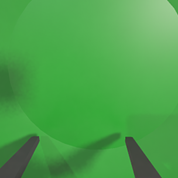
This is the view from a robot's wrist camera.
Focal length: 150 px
Operator: So which is further, point column 92, row 61 or point column 85, row 160?
Robot: point column 85, row 160
Operator: What's the range from the camera to point column 168, row 27?
Robot: about 9.8 cm
Operator: I want to know how far the plate at column 94, row 73 is from the camera.
Robot: about 11.0 cm
Operator: Depth to point column 92, row 56, please.
Robot: about 10.5 cm
Operator: please estimate depth for point column 123, row 93
Robot: about 11.5 cm
